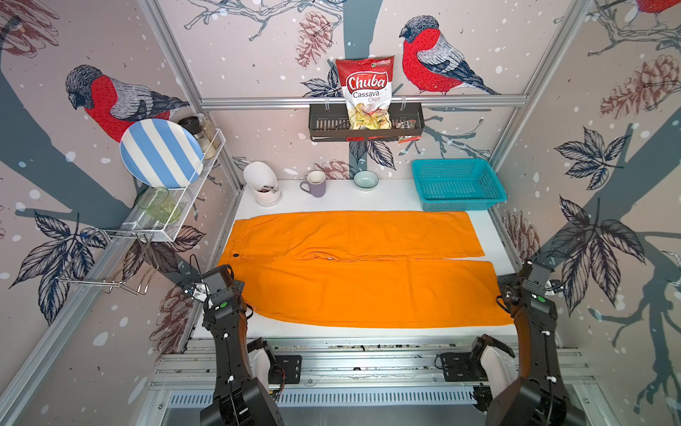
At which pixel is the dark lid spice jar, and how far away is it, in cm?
(192, 123), 80.5 cm
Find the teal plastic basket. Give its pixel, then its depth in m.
(452, 184), 1.236 m
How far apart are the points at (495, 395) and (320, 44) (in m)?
1.030
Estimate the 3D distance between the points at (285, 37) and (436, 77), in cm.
52.8
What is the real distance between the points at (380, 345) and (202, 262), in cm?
72.9
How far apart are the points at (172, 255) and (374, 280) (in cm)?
67.8
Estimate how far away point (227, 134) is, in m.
1.083
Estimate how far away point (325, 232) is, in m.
1.044
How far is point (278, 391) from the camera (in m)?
0.713
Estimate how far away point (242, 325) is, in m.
0.557
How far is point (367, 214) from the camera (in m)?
1.129
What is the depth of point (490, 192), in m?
1.127
